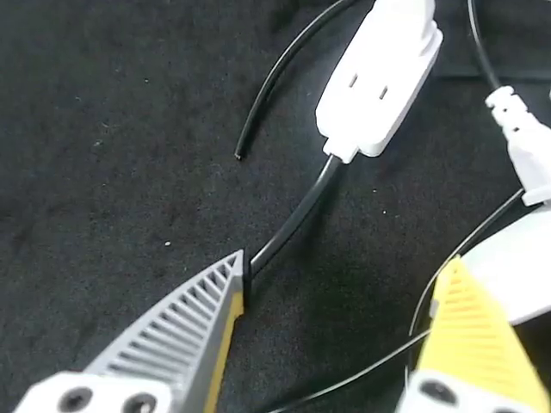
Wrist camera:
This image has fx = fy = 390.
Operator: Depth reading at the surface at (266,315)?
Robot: 15.3 centimetres.
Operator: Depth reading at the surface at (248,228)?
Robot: 16.2 centimetres.
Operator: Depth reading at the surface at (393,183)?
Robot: 15.4 centimetres.
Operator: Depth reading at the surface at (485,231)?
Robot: 14.2 centimetres.
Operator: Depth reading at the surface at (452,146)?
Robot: 15.2 centimetres.
